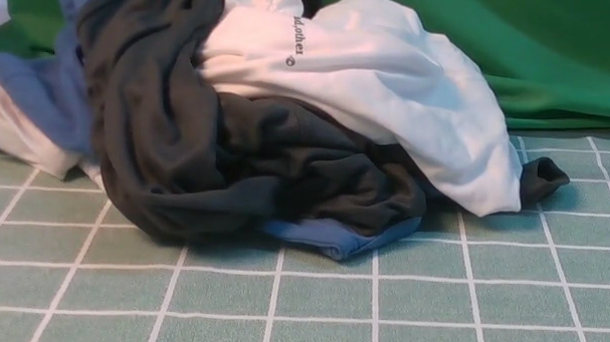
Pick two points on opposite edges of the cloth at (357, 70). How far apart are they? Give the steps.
Physical span ≈ 17.4 cm
Endpoints: (224, 6), (511, 144)
Apparent span = √((511 − 224)² + (144 − 6)²) = 318 px
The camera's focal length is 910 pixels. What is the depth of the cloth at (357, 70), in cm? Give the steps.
Distance = focal length × physical span / apparent span = 910 × 17.4 / 318 = 49.8 cm
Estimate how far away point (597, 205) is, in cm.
53.9
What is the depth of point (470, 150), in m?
0.496
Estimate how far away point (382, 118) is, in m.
0.467
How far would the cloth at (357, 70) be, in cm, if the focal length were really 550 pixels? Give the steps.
Distance = focal length × physical span / apparent span = 550 × 17.4 / 318 = 30.1 cm
